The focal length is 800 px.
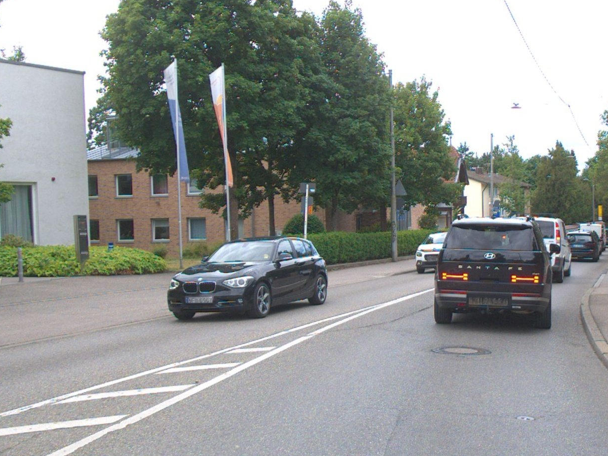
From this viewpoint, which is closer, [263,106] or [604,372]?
[604,372]

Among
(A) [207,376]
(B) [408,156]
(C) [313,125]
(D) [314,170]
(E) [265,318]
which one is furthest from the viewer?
(B) [408,156]

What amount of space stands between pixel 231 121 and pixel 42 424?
25.4m

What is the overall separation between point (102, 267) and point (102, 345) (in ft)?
46.0

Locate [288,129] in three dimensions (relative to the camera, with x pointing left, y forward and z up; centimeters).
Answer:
(73, 3899, 455)

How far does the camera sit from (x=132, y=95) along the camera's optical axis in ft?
103

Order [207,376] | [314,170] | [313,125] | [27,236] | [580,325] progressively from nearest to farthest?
[207,376]
[580,325]
[27,236]
[314,170]
[313,125]

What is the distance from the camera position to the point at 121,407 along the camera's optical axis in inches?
282

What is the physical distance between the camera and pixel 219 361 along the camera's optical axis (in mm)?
9521

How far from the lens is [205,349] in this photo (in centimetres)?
1061

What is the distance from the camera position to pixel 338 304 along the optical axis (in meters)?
16.8

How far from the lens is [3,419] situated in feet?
22.5

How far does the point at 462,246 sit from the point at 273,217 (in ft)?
105

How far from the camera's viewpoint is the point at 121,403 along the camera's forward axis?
24.1ft

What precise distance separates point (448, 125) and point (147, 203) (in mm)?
21509

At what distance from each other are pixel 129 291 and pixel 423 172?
3011cm

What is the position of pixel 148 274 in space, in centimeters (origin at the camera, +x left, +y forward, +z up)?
(520, 2759, -148)

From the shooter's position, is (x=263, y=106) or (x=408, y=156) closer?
(x=263, y=106)

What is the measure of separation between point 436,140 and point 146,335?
128ft

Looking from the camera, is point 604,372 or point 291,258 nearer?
point 604,372

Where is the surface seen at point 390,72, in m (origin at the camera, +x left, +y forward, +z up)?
(-4.19, 38.66, 7.16)

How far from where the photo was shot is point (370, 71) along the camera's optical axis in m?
37.4

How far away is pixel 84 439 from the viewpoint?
20.2ft
